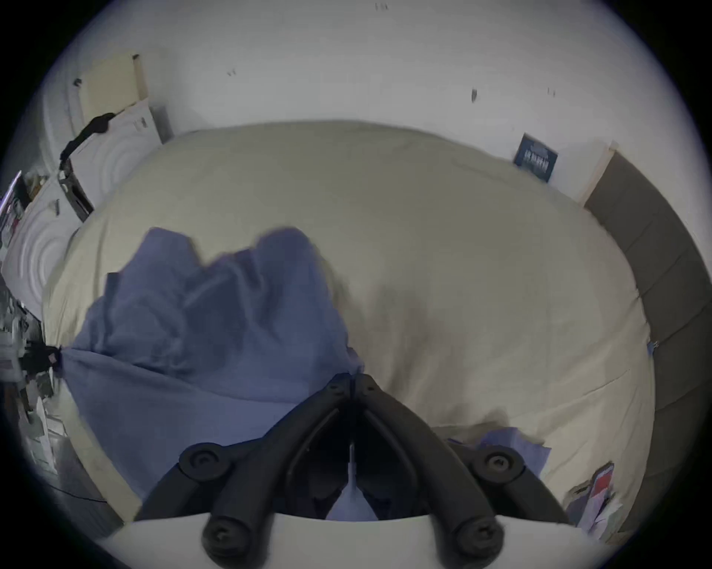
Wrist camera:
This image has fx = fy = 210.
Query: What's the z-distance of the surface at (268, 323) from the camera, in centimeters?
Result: 17.9 cm.
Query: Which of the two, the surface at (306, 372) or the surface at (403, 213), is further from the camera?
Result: The surface at (403, 213).
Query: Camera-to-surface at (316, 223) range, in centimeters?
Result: 26.3 cm.
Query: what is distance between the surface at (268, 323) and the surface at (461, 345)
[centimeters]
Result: 18.4 cm.
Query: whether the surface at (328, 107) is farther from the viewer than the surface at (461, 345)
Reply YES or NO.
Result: YES.
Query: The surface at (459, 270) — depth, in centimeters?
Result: 23.2 cm.
